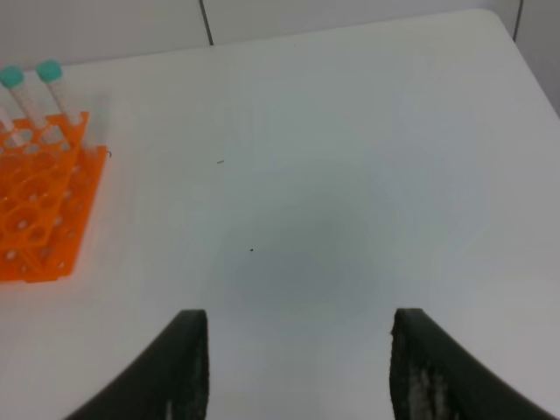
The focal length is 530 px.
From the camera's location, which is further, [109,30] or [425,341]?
[109,30]

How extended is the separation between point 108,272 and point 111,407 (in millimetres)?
406

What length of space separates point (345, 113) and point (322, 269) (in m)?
0.201

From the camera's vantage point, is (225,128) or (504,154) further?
(225,128)

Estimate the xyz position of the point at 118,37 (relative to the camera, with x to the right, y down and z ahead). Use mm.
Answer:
(-202, -223, 673)

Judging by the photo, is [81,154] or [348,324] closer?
[348,324]

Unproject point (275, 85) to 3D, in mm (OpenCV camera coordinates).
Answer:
(-3, -148, 611)

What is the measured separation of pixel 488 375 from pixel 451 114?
0.493 metres

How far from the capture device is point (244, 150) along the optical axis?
0.546 metres

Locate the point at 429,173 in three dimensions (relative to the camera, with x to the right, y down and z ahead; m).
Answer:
(0.141, -0.037, 0.494)

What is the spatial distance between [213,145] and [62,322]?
228 mm

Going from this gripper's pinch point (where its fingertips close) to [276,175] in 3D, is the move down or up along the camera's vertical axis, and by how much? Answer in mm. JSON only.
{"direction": "up", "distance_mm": 68}

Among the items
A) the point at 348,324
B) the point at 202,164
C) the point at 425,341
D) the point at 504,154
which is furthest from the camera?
the point at 202,164

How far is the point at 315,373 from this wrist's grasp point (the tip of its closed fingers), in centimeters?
27.9

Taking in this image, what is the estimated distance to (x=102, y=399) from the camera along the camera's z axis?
82mm

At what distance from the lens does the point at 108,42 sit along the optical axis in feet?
2.225

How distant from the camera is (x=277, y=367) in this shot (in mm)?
390

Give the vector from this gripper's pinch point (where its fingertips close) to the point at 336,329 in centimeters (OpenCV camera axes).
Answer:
(4.0, 5.8, 28.4)

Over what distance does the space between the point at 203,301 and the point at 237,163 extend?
16.1 centimetres

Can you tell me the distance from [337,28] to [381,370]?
17.77 inches

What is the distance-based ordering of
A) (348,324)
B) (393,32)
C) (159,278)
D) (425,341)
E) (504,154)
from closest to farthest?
1. (425,341)
2. (348,324)
3. (159,278)
4. (504,154)
5. (393,32)

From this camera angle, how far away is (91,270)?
1.541ft

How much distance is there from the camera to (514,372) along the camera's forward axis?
36.8 cm

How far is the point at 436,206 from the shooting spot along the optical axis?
46.8 centimetres

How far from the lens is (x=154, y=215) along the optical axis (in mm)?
503

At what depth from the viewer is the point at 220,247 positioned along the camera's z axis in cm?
46.9

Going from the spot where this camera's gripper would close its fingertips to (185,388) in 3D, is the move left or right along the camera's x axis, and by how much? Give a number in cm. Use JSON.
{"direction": "left", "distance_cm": 2.2}
